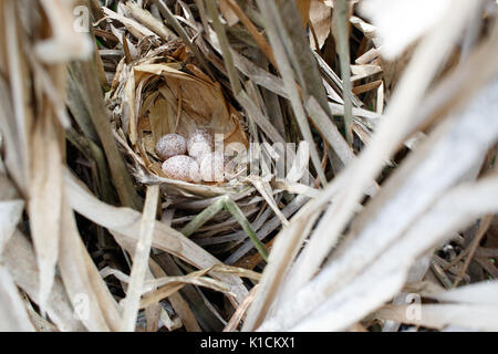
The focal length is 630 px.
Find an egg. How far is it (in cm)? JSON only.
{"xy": [182, 168], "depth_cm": 31.1}
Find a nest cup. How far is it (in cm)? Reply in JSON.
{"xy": [172, 112], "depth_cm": 33.3}
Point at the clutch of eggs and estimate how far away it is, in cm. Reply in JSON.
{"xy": [194, 159], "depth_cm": 32.9}
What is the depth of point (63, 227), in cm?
18.3
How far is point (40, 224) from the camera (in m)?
0.179
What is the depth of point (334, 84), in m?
0.262
